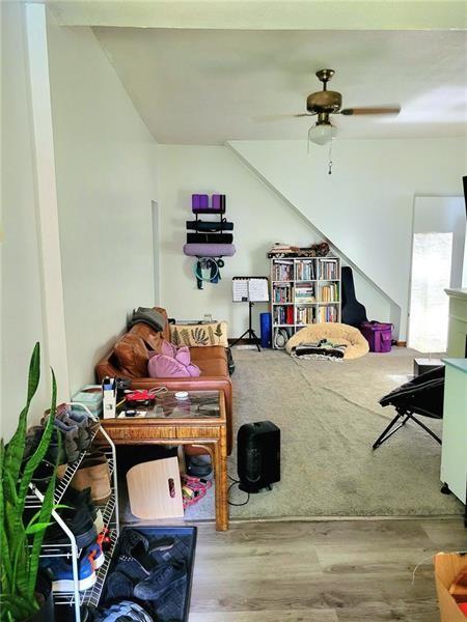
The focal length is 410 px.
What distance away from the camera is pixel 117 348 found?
2.85 metres

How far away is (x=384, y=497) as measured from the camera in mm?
2350

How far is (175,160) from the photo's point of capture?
19.3ft

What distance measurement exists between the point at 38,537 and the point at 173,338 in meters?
3.48

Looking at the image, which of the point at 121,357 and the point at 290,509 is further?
the point at 121,357

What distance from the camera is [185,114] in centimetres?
443

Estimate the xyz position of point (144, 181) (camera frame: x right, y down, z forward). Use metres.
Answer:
(-1.01, -1.48, 4.74)

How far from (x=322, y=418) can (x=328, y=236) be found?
3.12 m

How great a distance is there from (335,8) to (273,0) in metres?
0.28

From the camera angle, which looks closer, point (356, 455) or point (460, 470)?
point (460, 470)

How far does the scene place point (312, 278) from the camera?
5887 mm

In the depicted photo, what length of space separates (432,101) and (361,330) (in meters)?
3.01

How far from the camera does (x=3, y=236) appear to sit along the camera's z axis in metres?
1.59

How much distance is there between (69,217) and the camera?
2217 mm

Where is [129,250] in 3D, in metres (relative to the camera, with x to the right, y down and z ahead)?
(-0.98, -0.57, 3.89)

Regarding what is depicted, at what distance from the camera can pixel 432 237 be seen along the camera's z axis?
19.0 ft

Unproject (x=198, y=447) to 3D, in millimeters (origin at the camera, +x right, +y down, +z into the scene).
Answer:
(-219, 860, 2611)

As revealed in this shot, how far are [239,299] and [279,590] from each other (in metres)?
4.33

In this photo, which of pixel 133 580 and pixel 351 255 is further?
pixel 351 255

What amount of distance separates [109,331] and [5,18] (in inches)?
78.9

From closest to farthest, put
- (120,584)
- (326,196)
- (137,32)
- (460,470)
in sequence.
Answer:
(120,584) → (460,470) → (137,32) → (326,196)

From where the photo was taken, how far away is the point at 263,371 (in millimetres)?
4855

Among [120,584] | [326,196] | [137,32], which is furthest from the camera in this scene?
[326,196]
